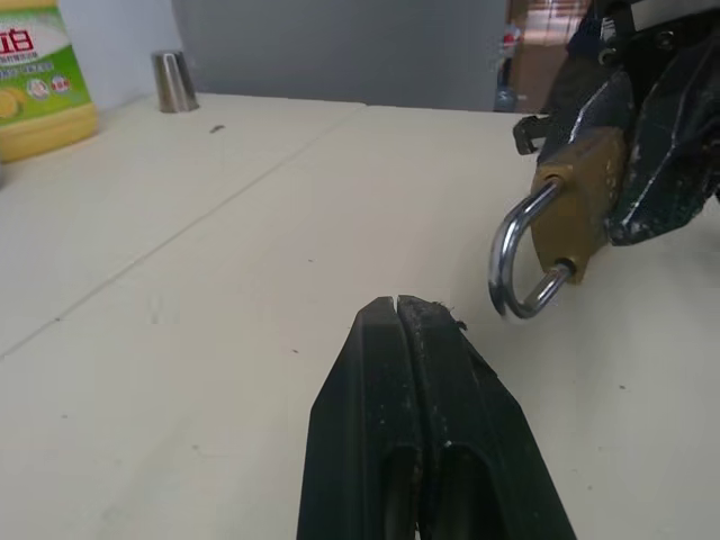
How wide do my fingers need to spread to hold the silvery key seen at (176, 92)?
4.5 centimetres wide.

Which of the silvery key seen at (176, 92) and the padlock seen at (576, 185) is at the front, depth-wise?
The closer one is the padlock.

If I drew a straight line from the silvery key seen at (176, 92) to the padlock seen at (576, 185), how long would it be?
I'd say 66.6 centimetres.

